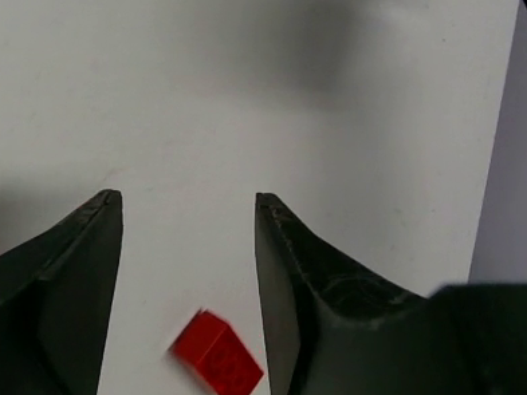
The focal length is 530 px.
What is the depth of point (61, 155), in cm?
23.0
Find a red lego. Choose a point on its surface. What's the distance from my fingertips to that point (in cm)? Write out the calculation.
Where the fingertips would meet: pixel (186, 203), depth ≈ 14.9 cm
Red lego: pixel (208, 346), depth ≈ 29.6 cm
Forward = object depth - fingertip depth = 29.6 - 14.9 = 14.7 cm
Right of the fingertips ≈ 0.7 cm
Down from the fingertips ≈ 9.7 cm
Total distance = √(forward² + right² + down²) = √(14.7² + 0.7² + 9.7²) = 17.6 cm
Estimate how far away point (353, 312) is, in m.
0.07
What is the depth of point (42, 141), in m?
0.22
